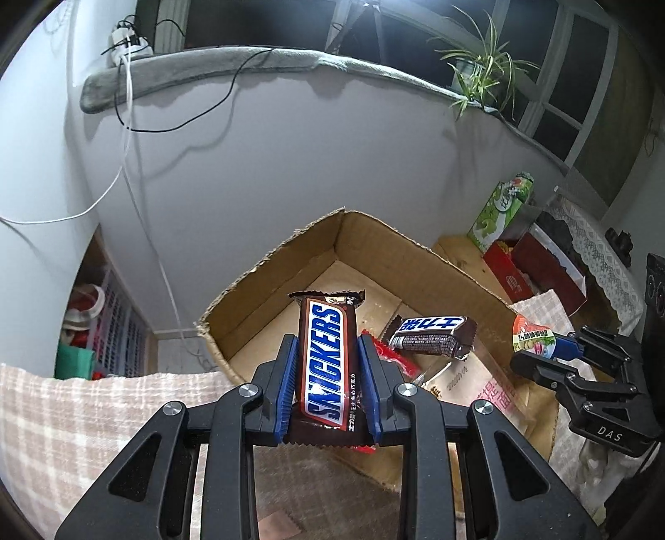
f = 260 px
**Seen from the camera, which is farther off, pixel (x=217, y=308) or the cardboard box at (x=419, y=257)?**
The cardboard box at (x=419, y=257) sits farther back.

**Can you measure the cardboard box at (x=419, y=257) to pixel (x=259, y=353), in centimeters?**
Close to 15.5 cm.

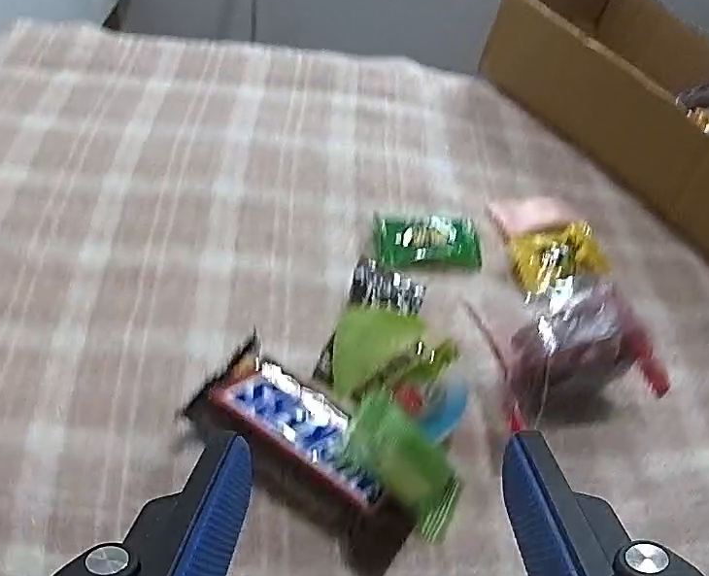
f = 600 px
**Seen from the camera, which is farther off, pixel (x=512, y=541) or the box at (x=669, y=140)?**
The box at (x=669, y=140) sits farther back.

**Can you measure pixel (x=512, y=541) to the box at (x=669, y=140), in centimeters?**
Close to 21.8 cm.

